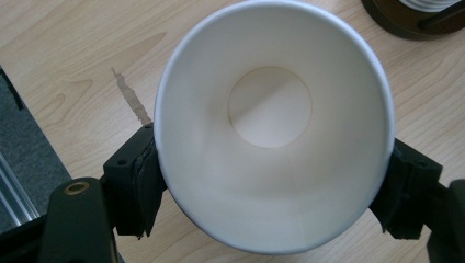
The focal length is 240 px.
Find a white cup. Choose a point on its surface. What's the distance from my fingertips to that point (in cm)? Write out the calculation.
Where the fingertips would meet: at (253, 135), depth ≈ 11.2 cm
White cup: at (275, 109), depth ≈ 13.6 cm
Forward = object depth − fingertip depth = 13.6 − 11.2 = 2.4 cm
Right of the fingertips ≈ 1.5 cm
Down from the fingertips ≈ -1.5 cm
Total distance = √(forward² + right² + down²) = √(2.4² + 1.5² + (-1.5)²) = 3.2 cm
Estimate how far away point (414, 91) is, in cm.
19.8
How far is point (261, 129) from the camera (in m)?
0.141
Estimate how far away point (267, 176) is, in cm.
10.9
